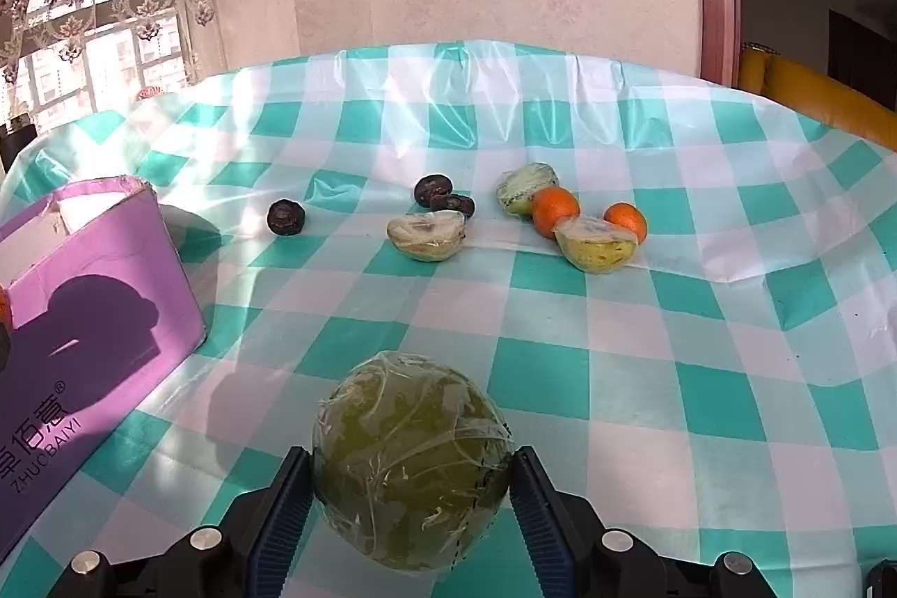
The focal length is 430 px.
Would you say the green plastic-wrapped fruit at (413,452) is wider than 4 centimeters? (Y/N) Answer: Y
Please tell me whether the green plastic-wrapped fruit at (413,452) or the orange at (552,204) is farther from the camera. Answer: the orange
Please report the distance between the lens and the purple box. Answer: 19.3 centimeters
If I drew a straight line from the purple box at (104,308) to the green plastic-wrapped fruit at (413,452), how long would it be? Answer: 20.3 centimeters
